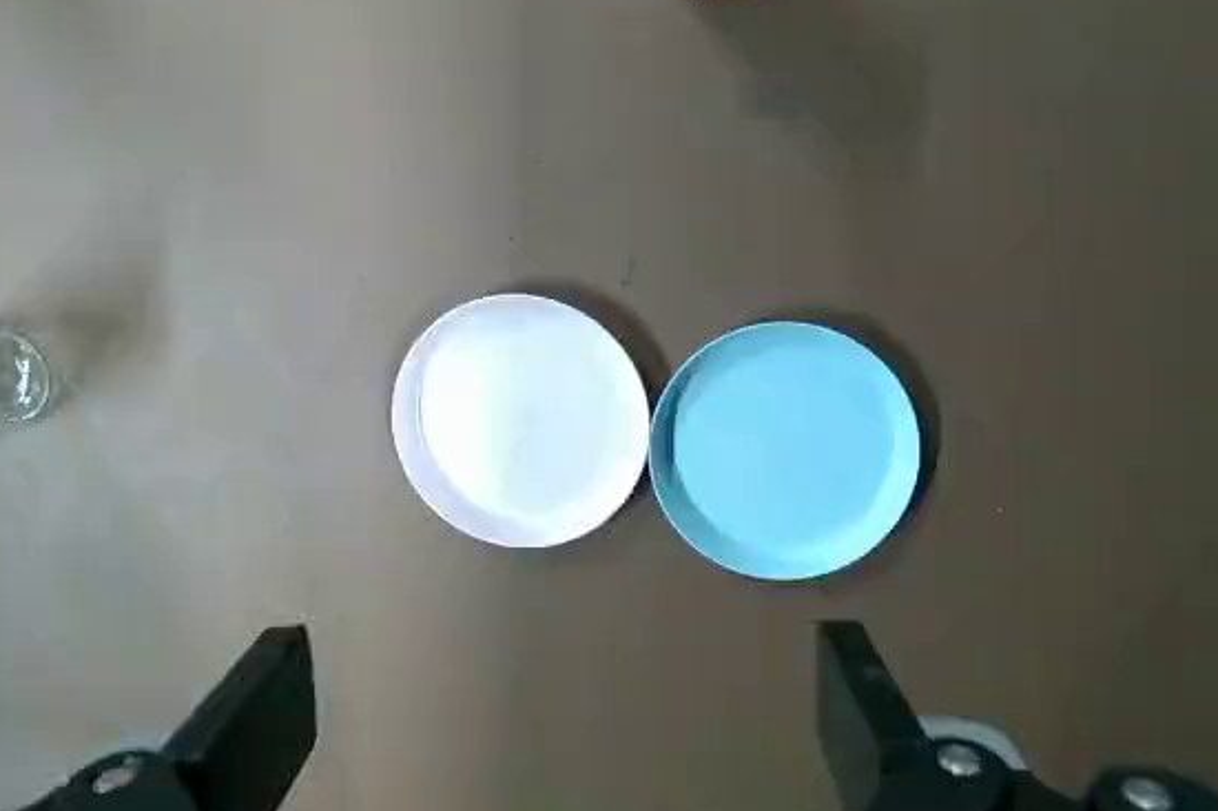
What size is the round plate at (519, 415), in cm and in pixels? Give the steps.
Physical size ≈ 18.2 cm
Edge pixels: (393, 419), (647, 419)
Size in pixels = 647 − 393 = 254 px
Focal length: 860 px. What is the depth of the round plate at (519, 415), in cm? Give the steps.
Depth = focal length × physical size / size in pixels = 860 × 18.2 / 254 = 61.6 cm
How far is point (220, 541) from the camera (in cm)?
66.3
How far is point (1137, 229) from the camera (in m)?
0.553
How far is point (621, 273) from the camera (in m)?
0.594
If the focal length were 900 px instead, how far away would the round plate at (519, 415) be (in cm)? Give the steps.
Depth = focal length × physical size / size in pixels = 900 × 18.2 / 254 = 64.5 cm
